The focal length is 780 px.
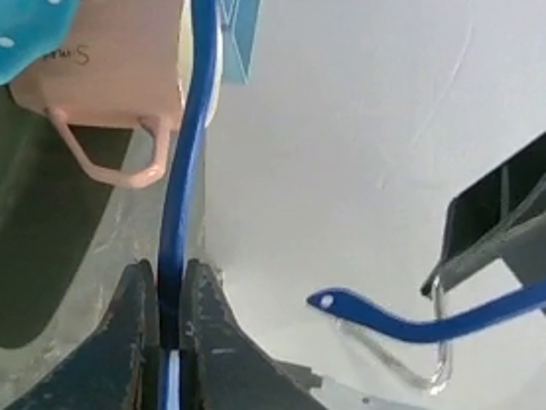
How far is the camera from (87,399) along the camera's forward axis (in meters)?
0.081

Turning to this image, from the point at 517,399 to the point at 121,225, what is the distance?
1.731 ft

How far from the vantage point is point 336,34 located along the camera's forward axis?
85.6 centimetres

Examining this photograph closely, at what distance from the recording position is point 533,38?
82.4 centimetres

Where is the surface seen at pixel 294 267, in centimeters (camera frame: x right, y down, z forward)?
(2.3, 7.1, 90.9)

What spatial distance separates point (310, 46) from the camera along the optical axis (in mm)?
863

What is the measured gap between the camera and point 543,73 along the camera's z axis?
82.8cm

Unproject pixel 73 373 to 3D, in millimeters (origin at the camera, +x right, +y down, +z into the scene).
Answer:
(-23, 20, 89)

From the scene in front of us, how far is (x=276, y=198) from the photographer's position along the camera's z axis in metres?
0.898

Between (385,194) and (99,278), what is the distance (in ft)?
1.311

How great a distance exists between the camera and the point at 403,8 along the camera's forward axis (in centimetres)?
84.0

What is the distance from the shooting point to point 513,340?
893mm

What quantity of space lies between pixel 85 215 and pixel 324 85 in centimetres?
49.3

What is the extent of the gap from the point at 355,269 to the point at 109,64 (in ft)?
1.821

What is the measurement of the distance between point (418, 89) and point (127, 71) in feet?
1.700

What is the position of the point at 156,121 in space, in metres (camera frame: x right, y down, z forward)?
(-0.062, -0.044, 0.403)

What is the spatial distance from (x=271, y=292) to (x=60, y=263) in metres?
0.538

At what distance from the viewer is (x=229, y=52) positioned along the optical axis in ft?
2.175
